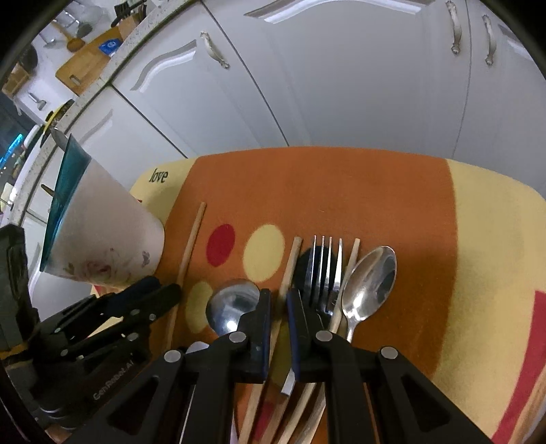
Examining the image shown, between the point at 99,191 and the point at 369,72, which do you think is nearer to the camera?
the point at 99,191

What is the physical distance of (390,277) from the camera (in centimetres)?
10.0

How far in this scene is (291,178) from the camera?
163 mm

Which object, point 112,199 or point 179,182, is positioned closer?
point 112,199

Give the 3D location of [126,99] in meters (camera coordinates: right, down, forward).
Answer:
(-0.499, -0.483, 0.450)

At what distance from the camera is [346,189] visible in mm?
140

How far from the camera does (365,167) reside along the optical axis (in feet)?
0.459

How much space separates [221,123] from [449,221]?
0.604 meters

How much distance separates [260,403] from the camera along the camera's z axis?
0.106 m

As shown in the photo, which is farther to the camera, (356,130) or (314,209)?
(356,130)

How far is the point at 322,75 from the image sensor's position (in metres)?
0.306

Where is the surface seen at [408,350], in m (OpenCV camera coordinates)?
(0.074, 0.060, 0.088)

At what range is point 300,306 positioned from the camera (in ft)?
0.335

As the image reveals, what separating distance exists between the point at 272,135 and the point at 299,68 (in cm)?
23.7

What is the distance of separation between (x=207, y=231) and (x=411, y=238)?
6.24 inches

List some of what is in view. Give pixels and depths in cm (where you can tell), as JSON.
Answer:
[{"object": "fork", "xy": [326, 270], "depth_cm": 12.4}, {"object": "wooden board", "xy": [89, 61]}, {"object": "oval spoon", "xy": [370, 283], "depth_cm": 10.1}, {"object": "round spoon", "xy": [232, 304], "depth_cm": 14.0}]

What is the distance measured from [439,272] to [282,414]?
127 millimetres

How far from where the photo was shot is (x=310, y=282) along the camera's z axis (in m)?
0.125
